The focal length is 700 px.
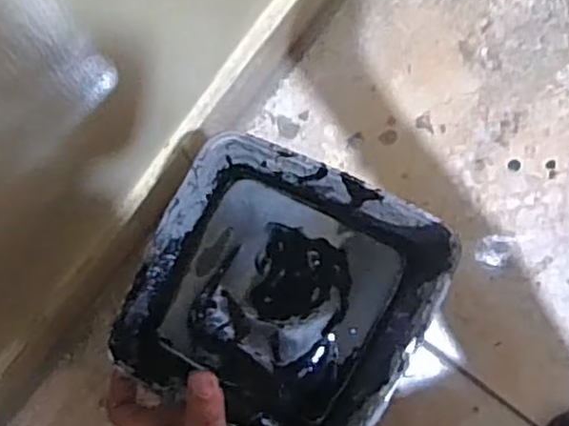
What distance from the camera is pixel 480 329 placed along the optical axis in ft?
1.950

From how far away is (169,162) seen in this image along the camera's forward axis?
0.493 metres

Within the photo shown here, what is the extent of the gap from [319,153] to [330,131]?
0.019 m

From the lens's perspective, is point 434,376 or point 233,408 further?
point 434,376

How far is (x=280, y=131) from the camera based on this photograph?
594mm

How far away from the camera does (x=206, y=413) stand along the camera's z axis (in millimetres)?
376

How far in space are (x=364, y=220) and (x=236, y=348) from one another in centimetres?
12.3

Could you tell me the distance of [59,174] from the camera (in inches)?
12.57

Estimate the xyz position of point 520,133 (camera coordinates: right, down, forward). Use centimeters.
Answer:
(18.5, -6.0, 60.2)

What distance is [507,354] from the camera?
593 mm

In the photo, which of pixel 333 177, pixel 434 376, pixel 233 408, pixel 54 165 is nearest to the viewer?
pixel 54 165

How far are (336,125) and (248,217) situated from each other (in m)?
0.171

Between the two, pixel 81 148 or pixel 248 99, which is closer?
pixel 81 148

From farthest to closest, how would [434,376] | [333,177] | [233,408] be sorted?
[434,376] > [233,408] > [333,177]

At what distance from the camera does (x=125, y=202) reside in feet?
1.568

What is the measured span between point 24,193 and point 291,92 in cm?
34.0

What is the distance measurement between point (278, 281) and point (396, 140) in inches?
7.35

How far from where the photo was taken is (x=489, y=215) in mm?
599

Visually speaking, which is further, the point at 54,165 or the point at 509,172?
the point at 509,172

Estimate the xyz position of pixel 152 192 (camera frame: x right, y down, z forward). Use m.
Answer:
(-0.094, -0.014, 0.491)

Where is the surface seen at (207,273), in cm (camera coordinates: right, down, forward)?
(-5.1, 4.0, 46.1)

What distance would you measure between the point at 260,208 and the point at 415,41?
230 mm

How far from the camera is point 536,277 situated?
23.51 inches
